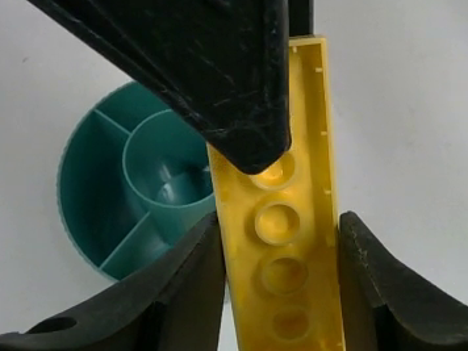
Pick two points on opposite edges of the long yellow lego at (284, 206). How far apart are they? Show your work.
Actual size ≈ 3.1 cm
Edges: (216, 210), (336, 203)
Apparent size = √((336 - 216)² + (210 - 203)²) = 120 px
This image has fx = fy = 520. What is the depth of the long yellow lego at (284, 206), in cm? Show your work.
Depth = focal length × actual size / apparent size = 520 × 3.1 / 120 = 13.4 cm
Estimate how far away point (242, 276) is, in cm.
14.1
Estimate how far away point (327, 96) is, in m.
0.130
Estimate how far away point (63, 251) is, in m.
0.382
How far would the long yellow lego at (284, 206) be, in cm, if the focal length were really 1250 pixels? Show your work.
Depth = focal length × actual size / apparent size = 1250 × 3.1 / 120 = 32.3 cm
